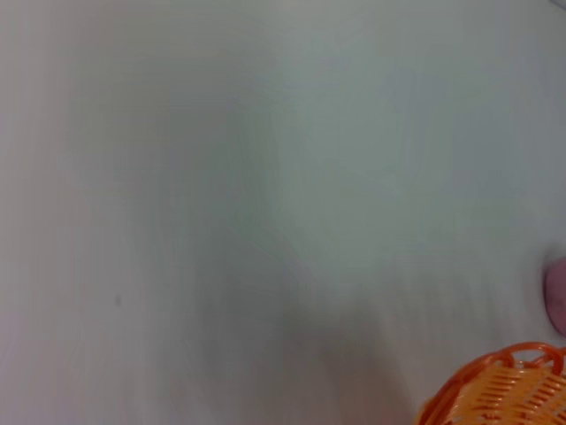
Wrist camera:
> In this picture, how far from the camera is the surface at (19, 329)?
About 16.8 centimetres from the camera.
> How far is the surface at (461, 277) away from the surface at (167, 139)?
Close to 20.2 centimetres.
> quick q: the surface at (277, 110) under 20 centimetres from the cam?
Nope.
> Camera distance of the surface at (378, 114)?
About 31.8 centimetres.
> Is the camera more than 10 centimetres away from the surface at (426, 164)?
Yep.
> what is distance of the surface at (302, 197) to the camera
It's 26.0 centimetres away.
